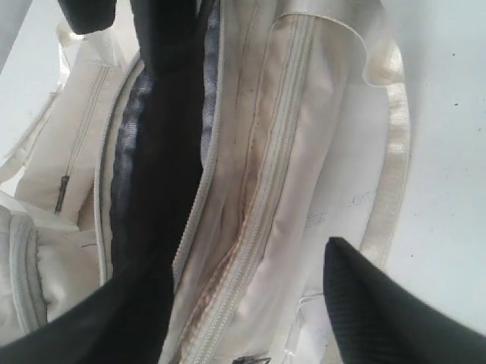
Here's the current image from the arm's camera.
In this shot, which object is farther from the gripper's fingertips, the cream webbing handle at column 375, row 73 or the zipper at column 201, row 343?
cream webbing handle
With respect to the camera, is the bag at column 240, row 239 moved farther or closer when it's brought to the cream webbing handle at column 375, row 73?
farther
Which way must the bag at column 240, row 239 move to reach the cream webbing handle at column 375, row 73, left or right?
right
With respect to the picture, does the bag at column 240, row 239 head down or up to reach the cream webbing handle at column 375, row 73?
up
